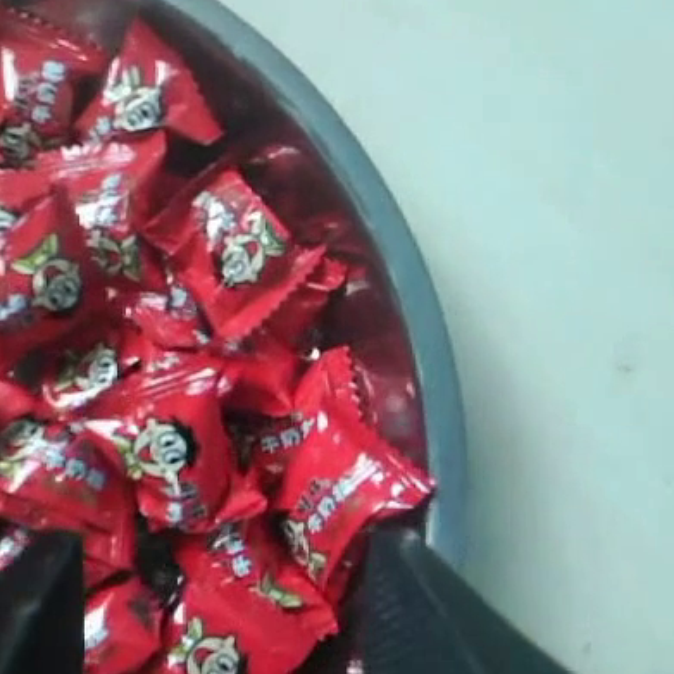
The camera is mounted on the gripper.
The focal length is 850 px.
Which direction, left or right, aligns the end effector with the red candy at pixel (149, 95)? Left
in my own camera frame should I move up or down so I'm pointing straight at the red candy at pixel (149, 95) Up
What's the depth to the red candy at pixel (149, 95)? 18.2 centimetres
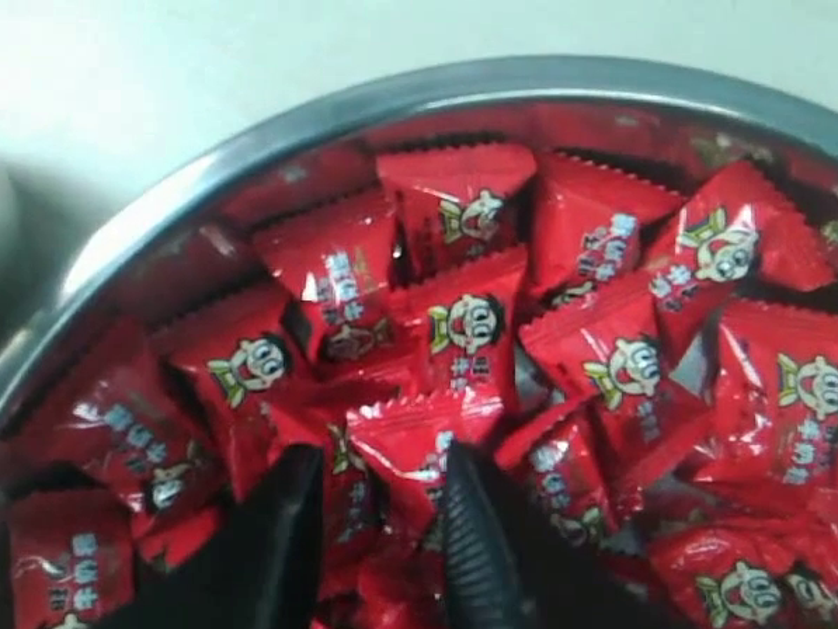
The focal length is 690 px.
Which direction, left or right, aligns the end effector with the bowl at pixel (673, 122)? Right
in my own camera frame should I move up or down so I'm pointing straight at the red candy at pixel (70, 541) Down
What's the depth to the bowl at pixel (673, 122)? 12.5 centimetres
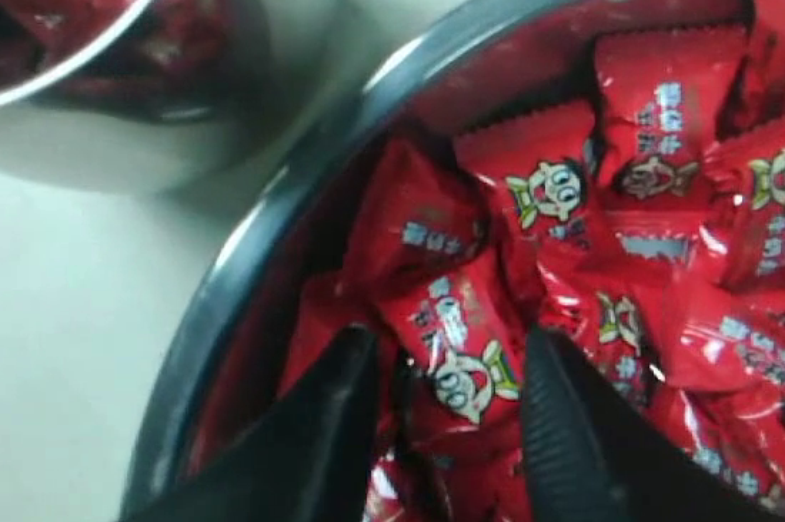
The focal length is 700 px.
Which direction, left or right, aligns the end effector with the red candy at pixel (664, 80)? Right
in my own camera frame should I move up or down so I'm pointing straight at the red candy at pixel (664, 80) Up
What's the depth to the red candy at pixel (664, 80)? 13.4 centimetres
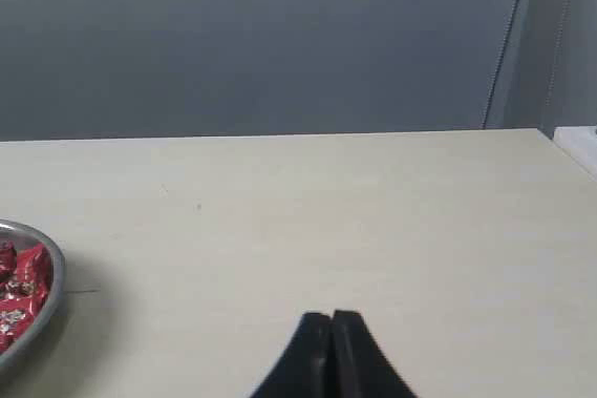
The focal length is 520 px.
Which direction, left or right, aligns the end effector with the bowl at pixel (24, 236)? Left
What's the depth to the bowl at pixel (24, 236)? 41.3 centimetres
